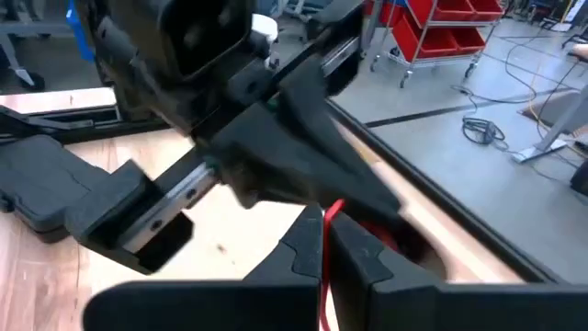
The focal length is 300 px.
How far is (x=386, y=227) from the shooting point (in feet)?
0.404

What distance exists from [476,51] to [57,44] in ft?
12.933

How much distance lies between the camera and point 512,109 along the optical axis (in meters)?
2.830

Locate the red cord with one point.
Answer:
[326, 241]

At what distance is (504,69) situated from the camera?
147.45 inches

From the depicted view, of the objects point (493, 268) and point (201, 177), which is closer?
point (201, 177)

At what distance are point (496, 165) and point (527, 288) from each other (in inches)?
93.82

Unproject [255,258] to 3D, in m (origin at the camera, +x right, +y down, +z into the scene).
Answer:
(-0.045, 0.105, 0.341)

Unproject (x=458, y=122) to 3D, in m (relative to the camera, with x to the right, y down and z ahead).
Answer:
(1.351, -0.365, 2.445)

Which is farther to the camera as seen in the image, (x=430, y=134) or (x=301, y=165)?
(x=430, y=134)

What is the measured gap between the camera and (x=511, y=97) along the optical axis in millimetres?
3066

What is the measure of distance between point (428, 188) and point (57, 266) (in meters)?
0.486

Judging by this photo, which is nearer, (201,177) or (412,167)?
(201,177)

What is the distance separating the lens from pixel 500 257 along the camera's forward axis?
1.273ft

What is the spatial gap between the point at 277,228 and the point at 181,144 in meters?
0.224

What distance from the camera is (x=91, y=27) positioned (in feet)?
0.656

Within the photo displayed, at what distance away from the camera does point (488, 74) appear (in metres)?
3.553

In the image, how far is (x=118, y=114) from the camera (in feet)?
1.598
